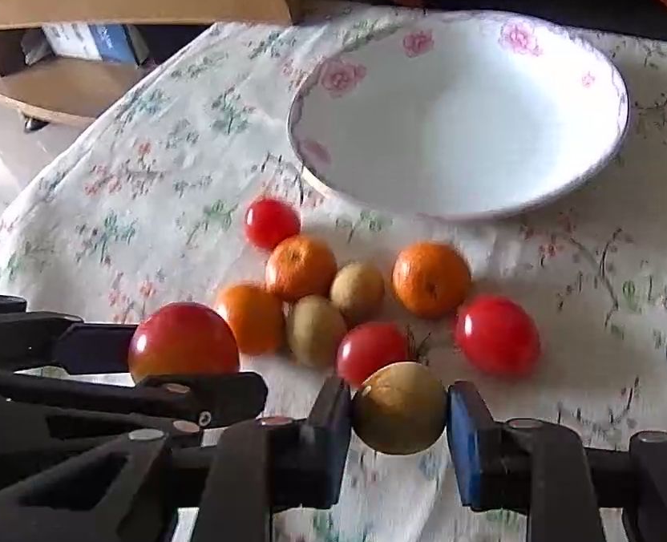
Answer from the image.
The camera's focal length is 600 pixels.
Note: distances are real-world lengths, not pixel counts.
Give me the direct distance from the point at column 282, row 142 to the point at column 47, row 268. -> From the point at column 282, row 142 to the point at column 47, row 268 it is 0.163 m.
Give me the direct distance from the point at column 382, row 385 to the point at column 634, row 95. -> From the point at column 382, row 385 to the point at column 634, row 95 it is 0.280 m.
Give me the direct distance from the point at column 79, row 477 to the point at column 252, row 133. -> From the point at column 79, row 477 to the point at column 252, row 133 it is 0.315 m.
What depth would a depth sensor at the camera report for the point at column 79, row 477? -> From the lens, the point at column 79, row 477 is about 0.078 m away.
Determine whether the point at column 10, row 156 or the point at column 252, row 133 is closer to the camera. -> Of the point at column 10, row 156 and the point at column 252, row 133, the camera is closer to the point at column 252, row 133.
